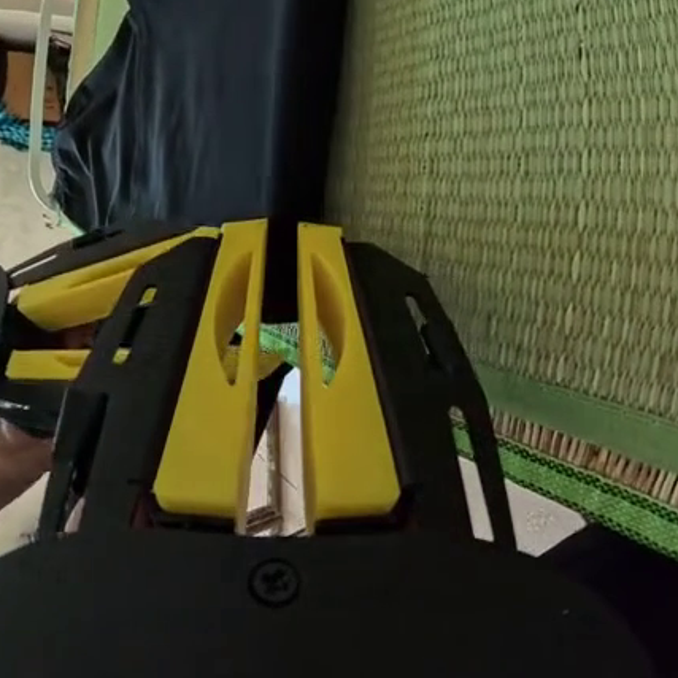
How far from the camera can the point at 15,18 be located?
4.294 ft

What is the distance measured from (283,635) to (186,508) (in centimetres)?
2.5

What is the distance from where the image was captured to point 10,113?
1.636 m

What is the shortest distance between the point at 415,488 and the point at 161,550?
0.123 ft

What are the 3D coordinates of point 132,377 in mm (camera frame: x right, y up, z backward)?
(-36, -8, -75)

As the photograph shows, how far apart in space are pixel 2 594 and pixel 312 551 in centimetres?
4.0

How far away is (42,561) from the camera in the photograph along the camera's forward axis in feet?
0.155

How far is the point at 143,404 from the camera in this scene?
0.234 feet

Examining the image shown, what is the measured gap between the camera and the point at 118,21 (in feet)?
1.488

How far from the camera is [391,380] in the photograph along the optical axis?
0.268 feet

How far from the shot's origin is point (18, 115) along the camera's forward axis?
5.481 feet

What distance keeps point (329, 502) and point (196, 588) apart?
0.024 metres

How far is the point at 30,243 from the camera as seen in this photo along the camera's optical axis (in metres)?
2.465

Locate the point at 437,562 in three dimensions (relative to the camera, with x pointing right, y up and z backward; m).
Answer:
(0.013, -0.029, -0.056)

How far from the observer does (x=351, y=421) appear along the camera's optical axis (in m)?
0.076

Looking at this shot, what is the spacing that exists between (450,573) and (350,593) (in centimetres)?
1.3

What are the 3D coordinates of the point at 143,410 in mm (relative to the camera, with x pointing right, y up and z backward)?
(-32, -13, -71)
